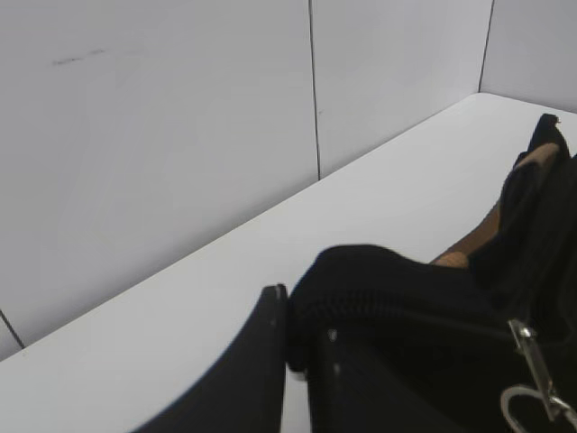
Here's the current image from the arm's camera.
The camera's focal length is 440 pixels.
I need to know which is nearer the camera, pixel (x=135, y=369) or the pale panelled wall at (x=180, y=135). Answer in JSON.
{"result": "pixel (x=135, y=369)"}

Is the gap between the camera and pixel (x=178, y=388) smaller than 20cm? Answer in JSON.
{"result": false}

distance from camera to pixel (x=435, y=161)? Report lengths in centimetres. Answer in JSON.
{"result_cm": 64.1}

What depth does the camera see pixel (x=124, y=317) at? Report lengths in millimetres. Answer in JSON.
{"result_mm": 427}

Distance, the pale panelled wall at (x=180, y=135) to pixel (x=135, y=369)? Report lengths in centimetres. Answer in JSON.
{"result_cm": 23.3}

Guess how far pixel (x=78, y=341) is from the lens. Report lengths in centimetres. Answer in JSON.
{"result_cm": 40.8}

